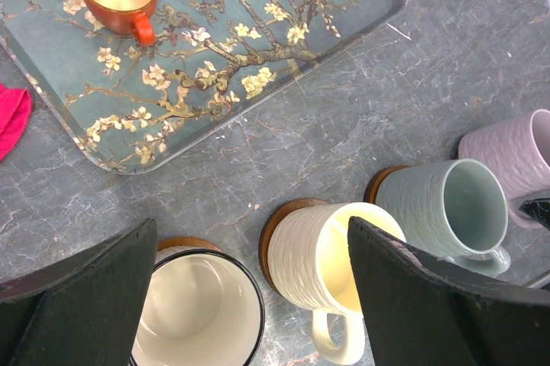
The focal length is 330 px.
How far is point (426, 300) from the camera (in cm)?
8.1
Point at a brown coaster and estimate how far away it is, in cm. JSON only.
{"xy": [291, 206], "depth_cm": 33.9}
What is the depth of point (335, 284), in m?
0.341
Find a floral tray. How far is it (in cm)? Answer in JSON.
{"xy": [138, 99], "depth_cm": 30.8}
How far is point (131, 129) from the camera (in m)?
0.303
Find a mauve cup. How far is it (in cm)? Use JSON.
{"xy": [522, 146], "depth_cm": 35.6}
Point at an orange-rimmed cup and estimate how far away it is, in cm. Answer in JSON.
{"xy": [131, 17], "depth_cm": 26.5}
